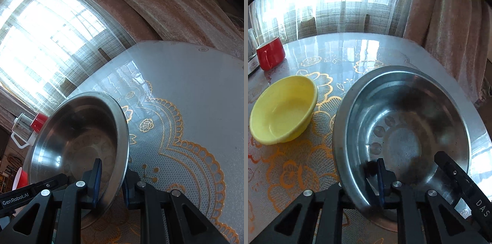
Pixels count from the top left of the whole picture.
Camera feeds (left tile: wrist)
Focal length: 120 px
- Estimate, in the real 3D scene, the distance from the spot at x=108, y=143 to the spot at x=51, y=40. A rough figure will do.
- 87 centimeters
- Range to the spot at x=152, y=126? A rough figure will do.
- 14 centimeters
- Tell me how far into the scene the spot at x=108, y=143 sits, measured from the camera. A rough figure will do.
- 14 centimeters
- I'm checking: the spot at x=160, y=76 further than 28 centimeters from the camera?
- no
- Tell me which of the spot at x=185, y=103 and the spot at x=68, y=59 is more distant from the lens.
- the spot at x=68, y=59
